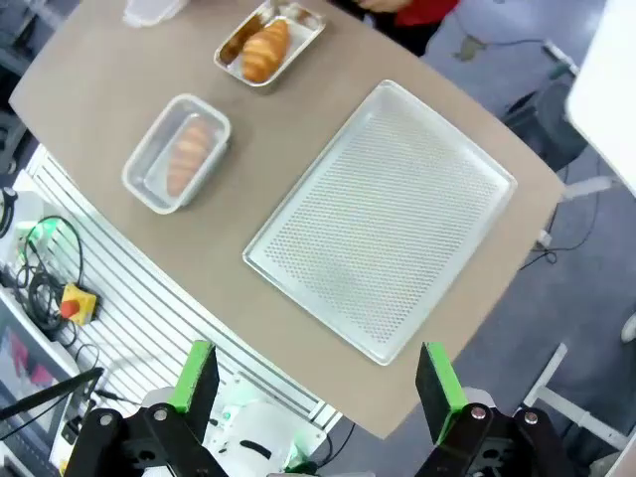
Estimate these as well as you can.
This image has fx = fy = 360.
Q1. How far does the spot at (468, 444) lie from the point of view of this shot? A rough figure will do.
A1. 3in

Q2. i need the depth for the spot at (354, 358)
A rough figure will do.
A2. 23in

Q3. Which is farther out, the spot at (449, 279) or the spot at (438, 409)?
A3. The spot at (449, 279)

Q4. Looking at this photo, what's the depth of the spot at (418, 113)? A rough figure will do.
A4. 24in

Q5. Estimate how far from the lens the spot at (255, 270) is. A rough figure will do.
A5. 23in

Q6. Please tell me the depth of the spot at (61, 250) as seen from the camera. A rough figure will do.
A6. 30in

